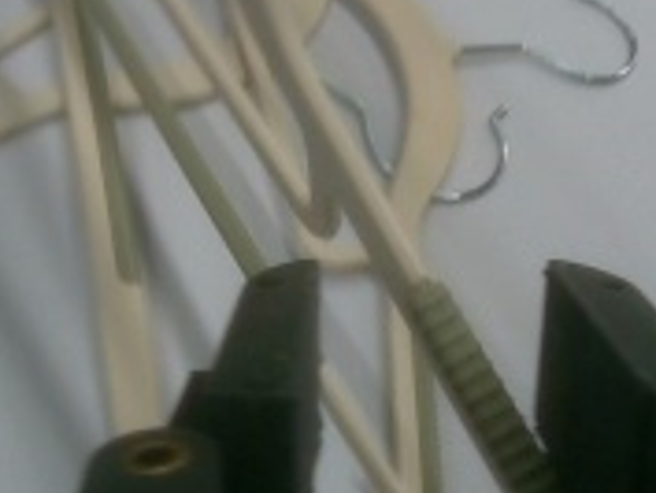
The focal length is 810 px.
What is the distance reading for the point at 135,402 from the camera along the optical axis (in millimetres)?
207

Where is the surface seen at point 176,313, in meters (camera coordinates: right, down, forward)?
(-0.041, 0.018, 0.222)

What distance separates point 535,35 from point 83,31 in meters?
0.160

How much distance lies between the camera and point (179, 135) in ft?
0.825

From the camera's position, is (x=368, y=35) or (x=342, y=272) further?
(x=368, y=35)

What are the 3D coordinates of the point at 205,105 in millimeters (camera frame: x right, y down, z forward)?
(-39, -45, 259)

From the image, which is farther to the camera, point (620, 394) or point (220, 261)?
point (220, 261)

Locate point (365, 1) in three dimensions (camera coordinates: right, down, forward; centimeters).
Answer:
(1.4, -8.7, 29.1)

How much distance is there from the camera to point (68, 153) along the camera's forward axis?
243mm

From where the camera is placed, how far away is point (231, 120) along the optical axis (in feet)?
0.844

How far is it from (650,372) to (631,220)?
0.200 metres

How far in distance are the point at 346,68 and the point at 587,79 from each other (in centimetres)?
8.9

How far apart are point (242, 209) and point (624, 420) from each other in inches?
6.95

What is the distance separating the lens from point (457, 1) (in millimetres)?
300

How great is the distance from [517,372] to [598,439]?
0.487ft

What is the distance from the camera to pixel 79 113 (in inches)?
9.78

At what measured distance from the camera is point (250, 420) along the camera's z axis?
0.243ft

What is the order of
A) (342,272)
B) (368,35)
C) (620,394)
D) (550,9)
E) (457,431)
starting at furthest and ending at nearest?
1. (550,9)
2. (368,35)
3. (342,272)
4. (457,431)
5. (620,394)

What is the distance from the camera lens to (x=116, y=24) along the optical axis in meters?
0.271

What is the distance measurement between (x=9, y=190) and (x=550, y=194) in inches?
6.54

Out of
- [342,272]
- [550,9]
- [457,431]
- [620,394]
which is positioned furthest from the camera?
[550,9]

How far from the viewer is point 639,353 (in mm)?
78

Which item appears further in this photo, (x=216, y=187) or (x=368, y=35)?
(x=368, y=35)
